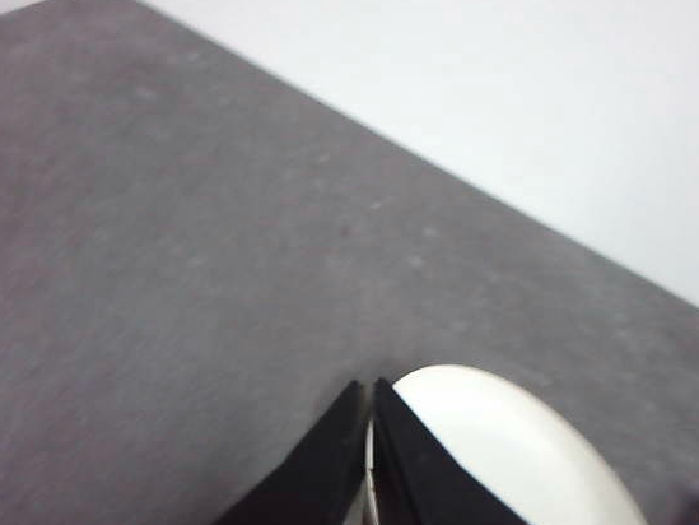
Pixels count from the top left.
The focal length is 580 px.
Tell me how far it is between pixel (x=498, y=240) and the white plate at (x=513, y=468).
13.6 inches.
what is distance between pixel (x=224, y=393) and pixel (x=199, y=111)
12.9 inches.
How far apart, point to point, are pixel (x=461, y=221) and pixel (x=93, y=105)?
15.5 inches.
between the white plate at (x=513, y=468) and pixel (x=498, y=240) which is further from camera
Pixel (x=498, y=240).
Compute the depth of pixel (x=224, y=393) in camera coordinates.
12.4 inches.
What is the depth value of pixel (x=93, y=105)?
18.5 inches.
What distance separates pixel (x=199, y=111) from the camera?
21.7 inches.
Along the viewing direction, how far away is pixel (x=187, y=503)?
10.3 inches.
